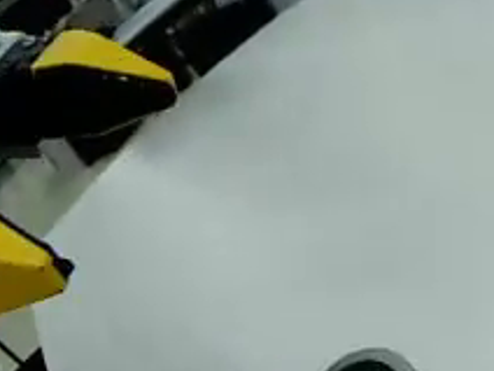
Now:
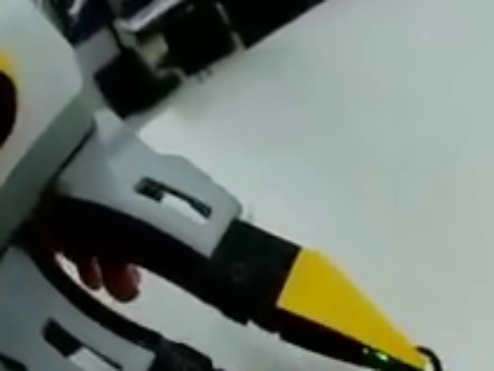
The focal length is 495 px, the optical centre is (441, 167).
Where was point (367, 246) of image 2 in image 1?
[307, 248]
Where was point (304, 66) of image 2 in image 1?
[247, 91]
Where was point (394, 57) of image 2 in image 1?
[328, 72]
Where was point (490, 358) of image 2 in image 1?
[416, 332]
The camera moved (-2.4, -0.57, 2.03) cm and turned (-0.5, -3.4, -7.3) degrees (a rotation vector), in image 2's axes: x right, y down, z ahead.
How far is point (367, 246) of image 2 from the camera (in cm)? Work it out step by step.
Match in image 1: (307, 248)
Lens distortion: too large to triangulate
Depth by eye: about 22.8 cm
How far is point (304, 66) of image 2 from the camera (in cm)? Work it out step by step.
Match in image 1: (247, 91)
Lens distortion: too large to triangulate
Depth by eye: about 45.1 cm
